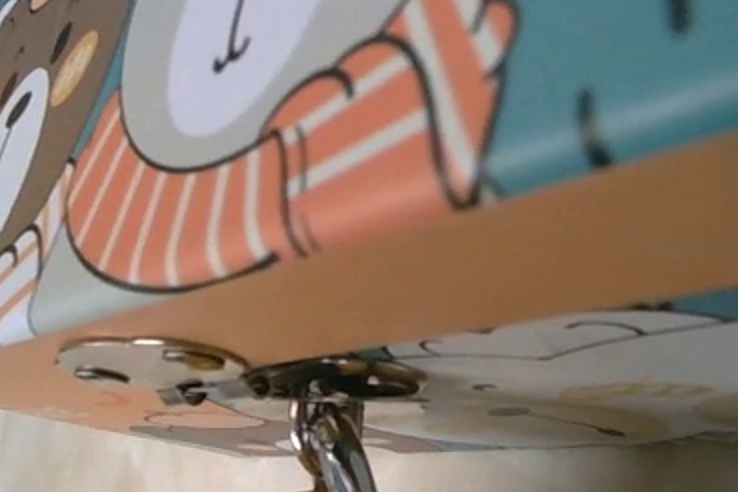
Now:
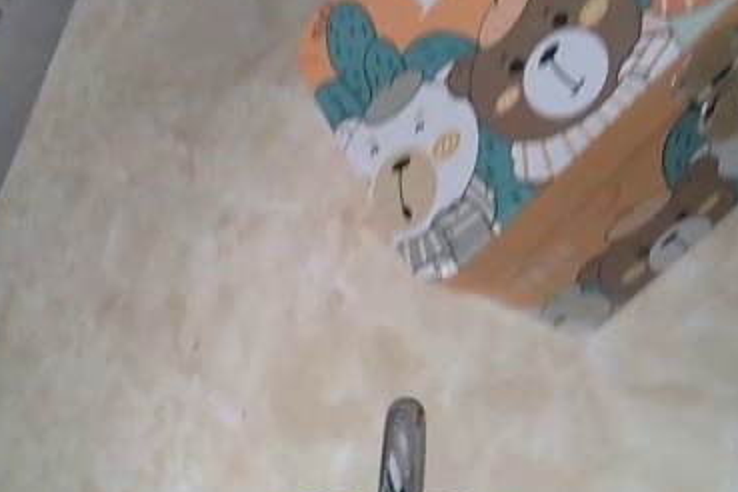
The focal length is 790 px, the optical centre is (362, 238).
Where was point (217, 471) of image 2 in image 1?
out of view
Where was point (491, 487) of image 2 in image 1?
out of view
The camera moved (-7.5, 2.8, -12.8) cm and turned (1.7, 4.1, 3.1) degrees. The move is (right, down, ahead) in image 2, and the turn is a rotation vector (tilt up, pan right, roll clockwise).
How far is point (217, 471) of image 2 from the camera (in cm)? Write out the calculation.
Match in image 1: out of view, so can't triangulate
Estimated depth ≈ 35.8 cm
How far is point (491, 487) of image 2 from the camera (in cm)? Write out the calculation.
Match in image 1: out of view, so can't triangulate
Estimated depth ≈ 25.6 cm
